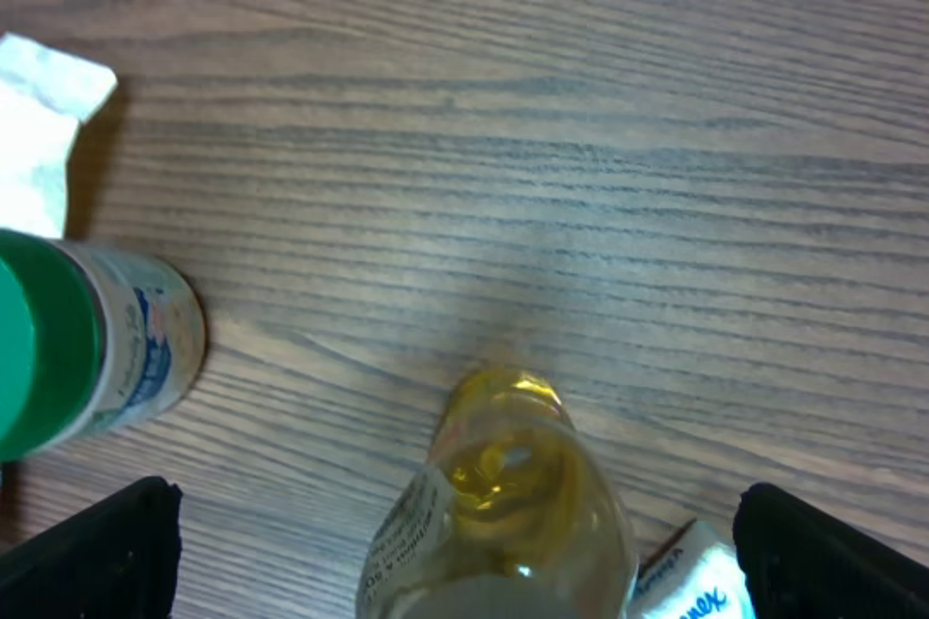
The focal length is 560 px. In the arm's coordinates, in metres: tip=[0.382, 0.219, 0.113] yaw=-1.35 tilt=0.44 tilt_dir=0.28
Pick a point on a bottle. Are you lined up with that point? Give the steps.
Bottle: pixel (66, 327)
Going straight down, the gripper lands at: (481, 400)
Error right in the picture ≈ -0.110 m
Error up in the picture ≈ 0.030 m
Picture right, in the arm's axes = (cos(yaw), sin(yaw)) = (cos(-1.35), sin(-1.35)) = (0.219, -0.976)
Picture up, in the arm's axes = (-sin(yaw), cos(yaw)) = (0.976, 0.219)
Move = error right · picture right + error up · picture up = -0.110 · (0.219, -0.976) + 0.030 · (0.976, 0.219) = (0.005, 0.114) m
New position = tip + move = (0.382, 0.219) + (0.005, 0.114) = (0.387, 0.333) m
Length of the move = √(0.005² + 0.114²) = 0.114 m
Lined up (within 0.02 m)? 0.114 ≥ 0.02, so no
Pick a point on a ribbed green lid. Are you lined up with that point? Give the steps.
Ribbed green lid: pixel (12, 312)
Going straight down, the gripper lands at: (481, 400)
Error right in the picture ≈ -0.117 m
Error up in the picture ≈ 0.033 m
Picture right, in the arm's axes = (cos(yaw), sin(yaw)) = (cos(-1.35), sin(-1.35)) = (0.219, -0.976)
Picture up, in the arm's axes = (-sin(yaw), cos(yaw)) = (0.976, 0.219)
Move = error right · picture right + error up · picture up = -0.117 · (0.219, -0.976) + 0.033 · (0.976, 0.219) = (0.007, 0.121) m
New position = tip + move = (0.382, 0.219) + (0.007, 0.121) = (0.389, 0.340) m
Length of the move = √(0.007² + 0.121²) = 0.121 m
Lined up (within 0.02 m)? 0.121 ≥ 0.02, so no
